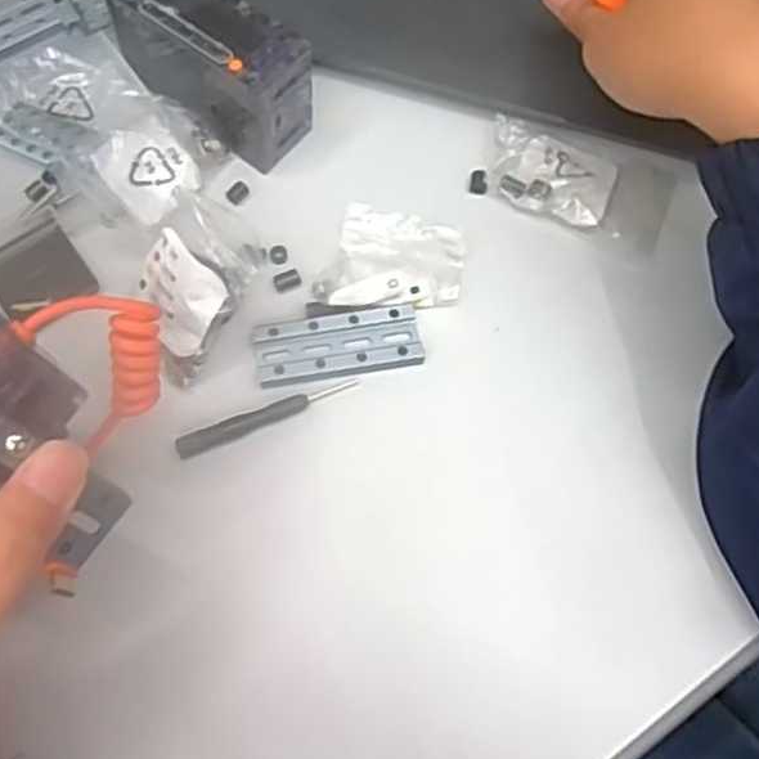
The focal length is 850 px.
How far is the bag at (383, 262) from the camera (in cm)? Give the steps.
Edges: (318, 283), (461, 283)
Physical size parallel to the image plane ≈ 5.7 cm
Size in the image = 461 − 318 = 143 px
Distance = focal length × physical size / size in the image = 850 × 5.7 / 143 = 33.9 cm
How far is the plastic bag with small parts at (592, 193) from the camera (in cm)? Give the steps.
Edges: (489, 159), (666, 217)
Physical size parallel to the image plane ≈ 7.8 cm
Size in the image = √((666 − 489)² + (217 − 159)²) = 186 px
Distance = focal length × physical size / size in the image = 850 × 7.8 / 186 = 35.6 cm
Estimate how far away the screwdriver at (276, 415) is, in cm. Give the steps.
Edges: (175, 451), (358, 380)
Physical size parallel to the image plane ≈ 7.4 cm
Size in the image = √((358 − 175)² + (451 − 380)²) = 196 px
Distance = focal length × physical size / size in the image = 850 × 7.4 / 196 = 32.1 cm
